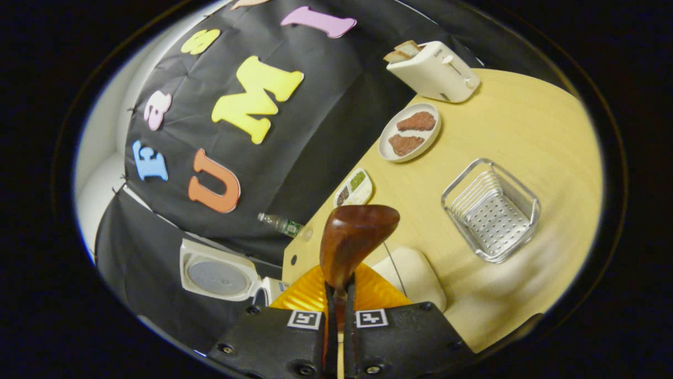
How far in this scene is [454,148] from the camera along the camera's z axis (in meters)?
0.28

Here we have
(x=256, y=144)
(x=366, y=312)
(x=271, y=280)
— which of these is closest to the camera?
(x=366, y=312)

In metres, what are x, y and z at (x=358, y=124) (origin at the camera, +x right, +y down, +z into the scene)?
(0.084, -0.279, 0.626)

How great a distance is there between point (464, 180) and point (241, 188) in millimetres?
832

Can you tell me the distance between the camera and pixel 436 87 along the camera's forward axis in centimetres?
29.0

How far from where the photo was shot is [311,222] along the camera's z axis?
2.448ft

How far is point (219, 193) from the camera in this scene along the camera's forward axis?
29.42 inches

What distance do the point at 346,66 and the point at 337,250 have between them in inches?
27.33

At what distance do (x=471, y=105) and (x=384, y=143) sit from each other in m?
0.28

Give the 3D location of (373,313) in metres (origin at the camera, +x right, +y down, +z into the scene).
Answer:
(0.017, 0.065, 0.062)

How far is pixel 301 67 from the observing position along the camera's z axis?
51.0cm

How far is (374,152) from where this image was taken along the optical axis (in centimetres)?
56.2

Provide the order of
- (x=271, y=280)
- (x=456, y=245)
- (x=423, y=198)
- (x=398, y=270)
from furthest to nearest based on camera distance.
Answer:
(x=271, y=280), (x=423, y=198), (x=398, y=270), (x=456, y=245)

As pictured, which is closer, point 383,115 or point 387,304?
point 387,304

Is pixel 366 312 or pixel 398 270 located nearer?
pixel 366 312

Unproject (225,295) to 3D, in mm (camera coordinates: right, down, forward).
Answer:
(-344, 368, 367)

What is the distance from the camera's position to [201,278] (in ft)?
1.07

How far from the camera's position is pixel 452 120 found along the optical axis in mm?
307

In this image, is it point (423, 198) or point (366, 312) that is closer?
point (366, 312)

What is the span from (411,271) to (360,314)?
0.21 m

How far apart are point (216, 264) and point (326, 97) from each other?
0.70 m

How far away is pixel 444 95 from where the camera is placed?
0.993 ft

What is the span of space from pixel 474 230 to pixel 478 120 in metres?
0.24
